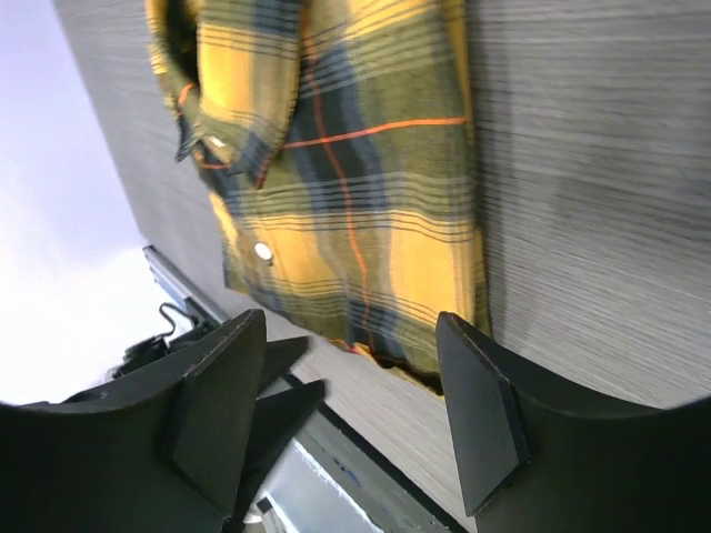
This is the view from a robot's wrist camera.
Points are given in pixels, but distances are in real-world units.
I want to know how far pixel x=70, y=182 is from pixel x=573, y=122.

About 31.5 in apart.

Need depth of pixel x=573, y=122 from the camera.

Pixel x=573, y=122 sits about 5.9 in away.

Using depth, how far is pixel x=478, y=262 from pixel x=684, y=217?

Approximately 3.0 in.

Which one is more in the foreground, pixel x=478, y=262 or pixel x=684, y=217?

It's pixel x=684, y=217.

